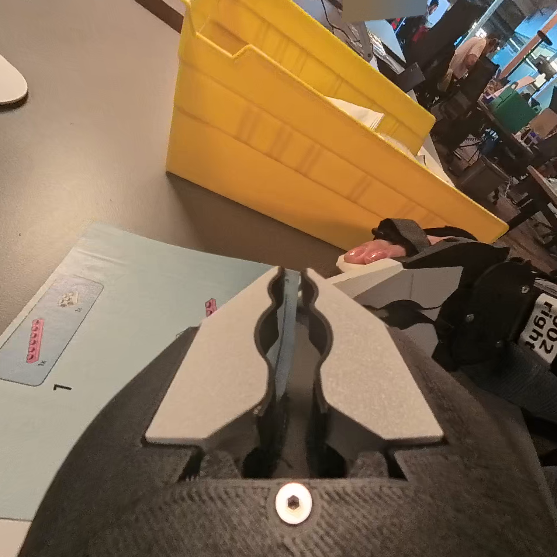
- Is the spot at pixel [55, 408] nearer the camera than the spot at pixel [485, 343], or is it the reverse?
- the spot at pixel [55, 408]
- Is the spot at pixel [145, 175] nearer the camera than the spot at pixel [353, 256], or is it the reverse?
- the spot at pixel [353, 256]
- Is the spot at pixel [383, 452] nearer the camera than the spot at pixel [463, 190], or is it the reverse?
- the spot at pixel [383, 452]
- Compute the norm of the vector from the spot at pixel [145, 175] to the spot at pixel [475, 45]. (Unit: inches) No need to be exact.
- 207 inches
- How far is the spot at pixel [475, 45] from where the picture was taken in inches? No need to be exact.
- 150 inches
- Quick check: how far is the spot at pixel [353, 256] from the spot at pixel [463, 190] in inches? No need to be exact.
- 169 inches
